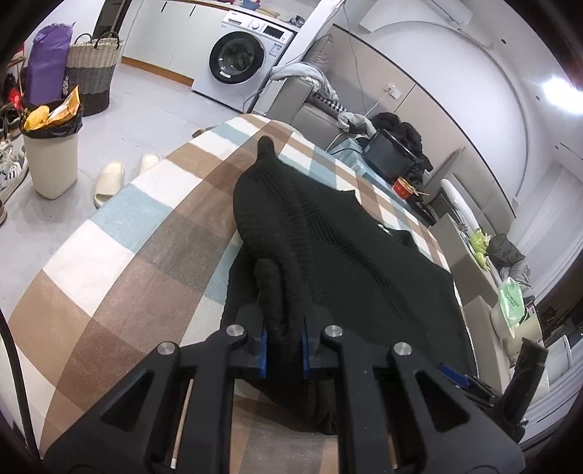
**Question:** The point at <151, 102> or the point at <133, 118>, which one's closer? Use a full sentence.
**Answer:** Between the point at <133, 118> and the point at <151, 102>, the one more in the foreground is the point at <133, 118>.

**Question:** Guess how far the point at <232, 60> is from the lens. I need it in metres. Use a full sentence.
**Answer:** From where the picture was taken, the point at <232, 60> is about 1.40 m away.

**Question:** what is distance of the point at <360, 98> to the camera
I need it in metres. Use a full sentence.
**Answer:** The camera sees the point at <360, 98> at a depth of 1.86 m.

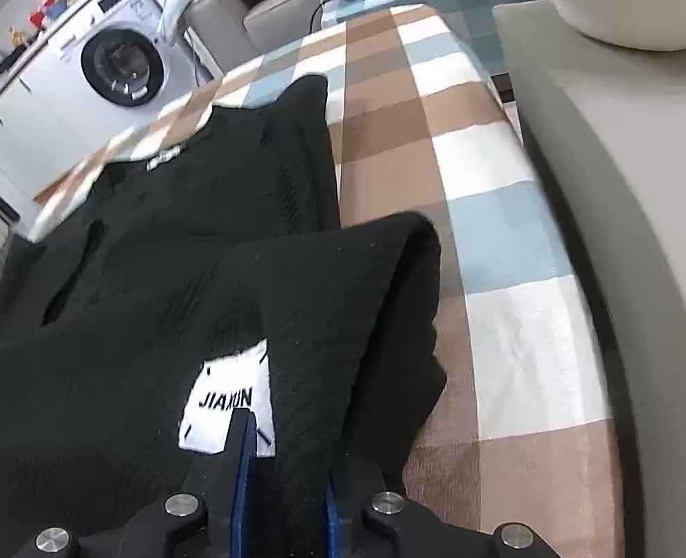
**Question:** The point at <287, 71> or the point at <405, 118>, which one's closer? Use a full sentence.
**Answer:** Between the point at <405, 118> and the point at <287, 71>, the one more in the foreground is the point at <405, 118>.

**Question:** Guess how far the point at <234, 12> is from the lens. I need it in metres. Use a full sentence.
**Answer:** From where the picture was taken, the point at <234, 12> is about 1.44 m away.

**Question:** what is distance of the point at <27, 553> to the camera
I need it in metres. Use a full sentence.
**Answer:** The camera sees the point at <27, 553> at a depth of 0.04 m.

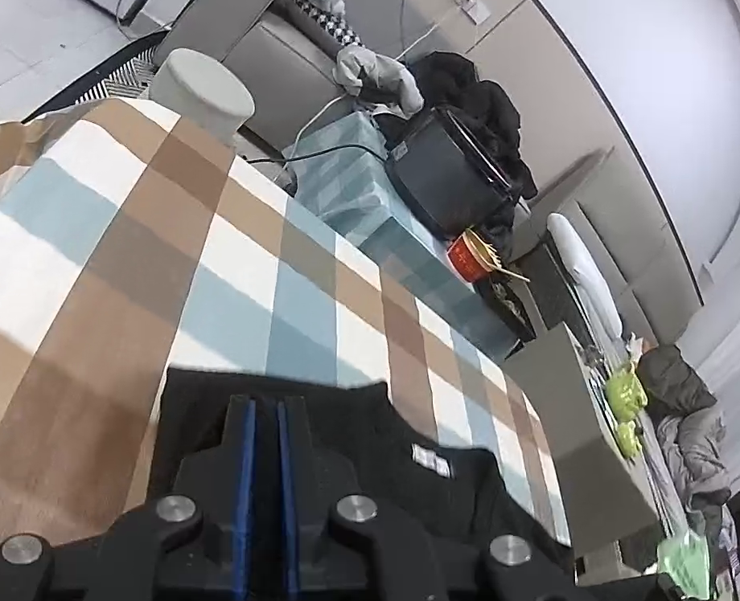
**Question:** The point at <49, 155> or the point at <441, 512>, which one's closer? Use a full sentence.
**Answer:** Between the point at <441, 512> and the point at <49, 155>, the one more in the foreground is the point at <49, 155>.

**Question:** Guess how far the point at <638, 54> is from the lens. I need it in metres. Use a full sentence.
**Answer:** From where the picture was taken, the point at <638, 54> is about 2.26 m away.

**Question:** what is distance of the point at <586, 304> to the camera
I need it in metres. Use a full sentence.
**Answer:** The camera sees the point at <586, 304> at a depth of 2.69 m.

